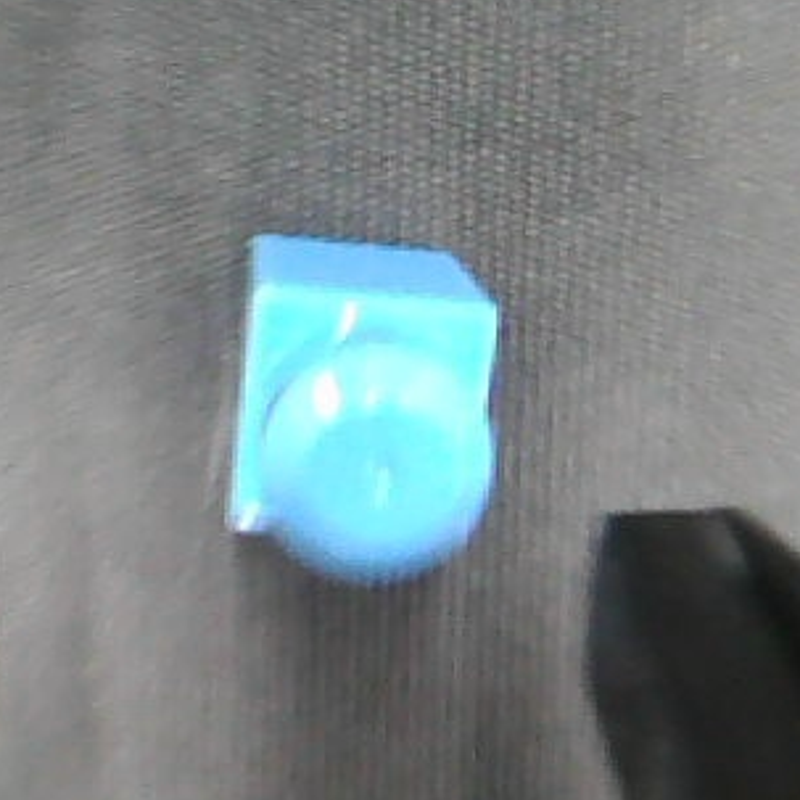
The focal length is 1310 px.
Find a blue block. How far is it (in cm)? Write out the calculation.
Location: (368, 365)
Endpoints: (241, 402), (488, 424)
Span in the image = √((488 - 241)² + (424 - 402)²) = 248 px
True span ≈ 3.0 cm
Distance = focal length × true span / span in the image = 1310 × 3.0 / 248 = 15.8 cm
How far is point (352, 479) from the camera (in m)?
0.158
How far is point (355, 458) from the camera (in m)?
0.157
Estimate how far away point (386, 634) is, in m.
0.201
